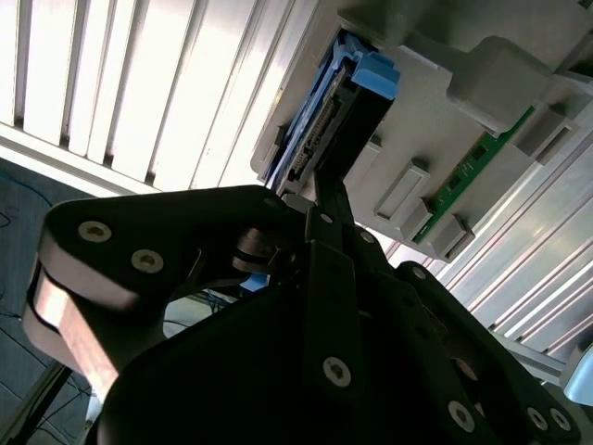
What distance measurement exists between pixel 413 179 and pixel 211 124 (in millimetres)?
175

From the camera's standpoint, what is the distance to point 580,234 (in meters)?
0.337

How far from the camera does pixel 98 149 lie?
32.8 centimetres

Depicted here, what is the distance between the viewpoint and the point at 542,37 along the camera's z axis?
0.252 m

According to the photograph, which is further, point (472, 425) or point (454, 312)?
point (454, 312)

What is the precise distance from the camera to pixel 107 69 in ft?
0.951

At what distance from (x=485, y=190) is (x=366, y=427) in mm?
299

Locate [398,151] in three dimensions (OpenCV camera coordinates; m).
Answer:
(0.085, -0.057, 0.300)

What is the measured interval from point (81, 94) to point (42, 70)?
0.032 metres

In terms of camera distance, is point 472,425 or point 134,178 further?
point 134,178

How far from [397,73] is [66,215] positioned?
4.45 inches

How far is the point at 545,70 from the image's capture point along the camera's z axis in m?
0.138

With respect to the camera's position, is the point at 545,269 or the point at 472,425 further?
the point at 545,269

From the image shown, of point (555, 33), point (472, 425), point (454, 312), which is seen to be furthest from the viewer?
point (555, 33)

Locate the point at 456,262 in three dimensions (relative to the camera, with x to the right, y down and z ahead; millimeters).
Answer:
(160, 42, 364)

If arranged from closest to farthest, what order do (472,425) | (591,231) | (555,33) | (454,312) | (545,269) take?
(472,425)
(454,312)
(555,33)
(591,231)
(545,269)

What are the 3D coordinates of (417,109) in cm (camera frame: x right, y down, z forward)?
(9.4, -8.6, 28.3)

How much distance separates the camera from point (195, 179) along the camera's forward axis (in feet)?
1.111

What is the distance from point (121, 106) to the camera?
30.6cm

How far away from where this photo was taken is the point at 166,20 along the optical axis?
268 mm

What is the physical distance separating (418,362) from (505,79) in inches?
4.71

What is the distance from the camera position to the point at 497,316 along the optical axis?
0.398 m
